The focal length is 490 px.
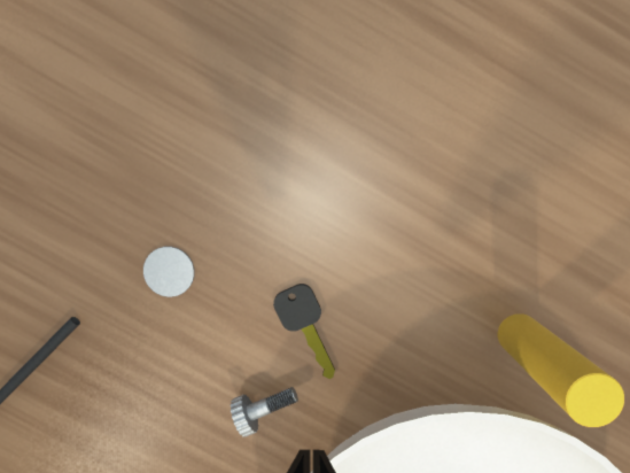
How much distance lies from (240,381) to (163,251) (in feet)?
0.253

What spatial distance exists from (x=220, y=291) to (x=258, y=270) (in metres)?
0.022

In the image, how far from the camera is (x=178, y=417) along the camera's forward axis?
256mm

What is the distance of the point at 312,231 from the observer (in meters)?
0.240

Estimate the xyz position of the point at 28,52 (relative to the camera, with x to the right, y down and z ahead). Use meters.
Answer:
(-0.137, -0.088, 0.229)

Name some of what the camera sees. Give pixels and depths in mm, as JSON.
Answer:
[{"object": "cylinder", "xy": [562, 371], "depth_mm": 186}, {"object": "bolt", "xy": [259, 408], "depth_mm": 240}, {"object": "coin", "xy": [169, 271], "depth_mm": 242}, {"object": "key", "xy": [304, 320], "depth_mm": 243}]

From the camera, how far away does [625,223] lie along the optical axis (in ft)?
0.779

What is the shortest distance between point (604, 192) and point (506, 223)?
0.155 ft

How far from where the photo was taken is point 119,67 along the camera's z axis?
22.9 cm

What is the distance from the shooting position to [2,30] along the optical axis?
0.227m

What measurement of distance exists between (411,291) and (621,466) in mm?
143

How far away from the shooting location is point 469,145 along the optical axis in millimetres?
233

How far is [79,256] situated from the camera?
0.243 m

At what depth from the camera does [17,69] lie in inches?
9.05

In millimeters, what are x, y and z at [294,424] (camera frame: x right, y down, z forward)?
(-11, 97, 255)
